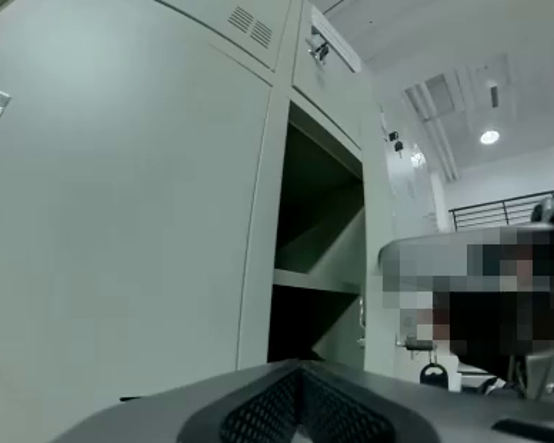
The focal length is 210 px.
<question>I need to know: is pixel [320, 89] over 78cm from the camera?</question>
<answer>No.</answer>
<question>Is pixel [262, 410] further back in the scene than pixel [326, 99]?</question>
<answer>No.</answer>
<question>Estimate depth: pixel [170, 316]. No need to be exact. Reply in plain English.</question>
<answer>The estimated depth of pixel [170, 316] from the camera is 13cm.</answer>
